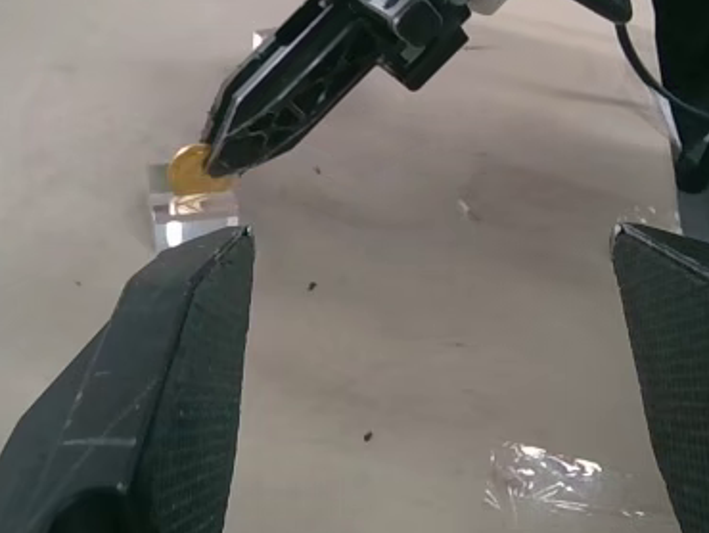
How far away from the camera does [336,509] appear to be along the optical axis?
7.72 inches

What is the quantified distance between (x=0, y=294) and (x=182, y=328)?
0.183 meters

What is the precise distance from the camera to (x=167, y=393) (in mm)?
67

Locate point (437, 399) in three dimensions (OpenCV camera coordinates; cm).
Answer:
(2.5, 3.8, 22.5)

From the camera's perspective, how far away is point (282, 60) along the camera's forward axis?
9.32 inches

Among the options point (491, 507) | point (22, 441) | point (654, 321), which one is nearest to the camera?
point (22, 441)

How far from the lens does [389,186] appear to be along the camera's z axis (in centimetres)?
29.4

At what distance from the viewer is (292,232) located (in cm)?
26.7

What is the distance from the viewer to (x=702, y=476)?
7.8 cm

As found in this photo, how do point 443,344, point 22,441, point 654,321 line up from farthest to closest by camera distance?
point 443,344, point 654,321, point 22,441

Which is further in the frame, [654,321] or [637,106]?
[637,106]

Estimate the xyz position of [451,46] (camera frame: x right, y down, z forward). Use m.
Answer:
(0.031, -0.070, 0.236)

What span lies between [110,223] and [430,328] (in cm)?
11.3

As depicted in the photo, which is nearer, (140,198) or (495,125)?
(140,198)

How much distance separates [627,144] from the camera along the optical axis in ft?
1.126

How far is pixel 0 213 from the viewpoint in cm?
25.6

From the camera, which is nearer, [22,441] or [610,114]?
[22,441]

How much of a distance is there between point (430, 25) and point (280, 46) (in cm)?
5.3

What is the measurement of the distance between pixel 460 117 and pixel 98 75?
0.160m

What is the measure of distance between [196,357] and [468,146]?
263 mm

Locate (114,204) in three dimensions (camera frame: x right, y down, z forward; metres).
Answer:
(-0.083, -0.022, 0.267)

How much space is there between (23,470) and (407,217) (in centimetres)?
22.6

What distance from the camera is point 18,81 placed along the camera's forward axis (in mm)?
314
